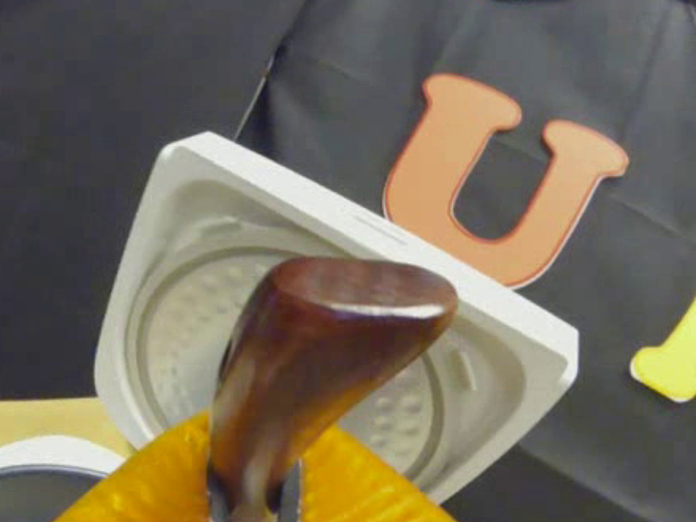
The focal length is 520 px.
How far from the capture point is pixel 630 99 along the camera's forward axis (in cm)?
60.3

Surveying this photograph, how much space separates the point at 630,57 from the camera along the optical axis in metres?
0.60

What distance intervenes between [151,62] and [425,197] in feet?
1.53

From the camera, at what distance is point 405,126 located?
680 mm

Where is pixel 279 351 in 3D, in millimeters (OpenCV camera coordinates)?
(-11, 17, 82)

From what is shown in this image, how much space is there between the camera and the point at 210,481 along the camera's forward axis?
10.5cm

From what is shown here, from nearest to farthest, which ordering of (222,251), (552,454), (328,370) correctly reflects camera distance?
(328,370) → (222,251) → (552,454)

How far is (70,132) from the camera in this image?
687 millimetres

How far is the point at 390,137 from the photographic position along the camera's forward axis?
0.69 meters

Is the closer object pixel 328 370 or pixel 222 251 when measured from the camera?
pixel 328 370

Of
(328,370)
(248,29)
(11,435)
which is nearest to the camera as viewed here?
(328,370)

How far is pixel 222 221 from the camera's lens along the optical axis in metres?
0.22

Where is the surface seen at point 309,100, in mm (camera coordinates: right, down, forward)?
(-52, -273, 731)

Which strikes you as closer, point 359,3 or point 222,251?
point 222,251

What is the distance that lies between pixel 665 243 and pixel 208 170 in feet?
2.01

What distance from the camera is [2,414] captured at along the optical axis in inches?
17.10

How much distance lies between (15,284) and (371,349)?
0.87 metres

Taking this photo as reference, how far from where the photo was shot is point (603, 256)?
0.61 m

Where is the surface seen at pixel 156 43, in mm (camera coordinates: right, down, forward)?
(-283, -376, 667)

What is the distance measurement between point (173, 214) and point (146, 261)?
30 millimetres

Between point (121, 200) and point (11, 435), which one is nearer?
point (11, 435)

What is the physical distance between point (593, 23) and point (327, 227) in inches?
26.25

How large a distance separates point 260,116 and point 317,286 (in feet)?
2.43
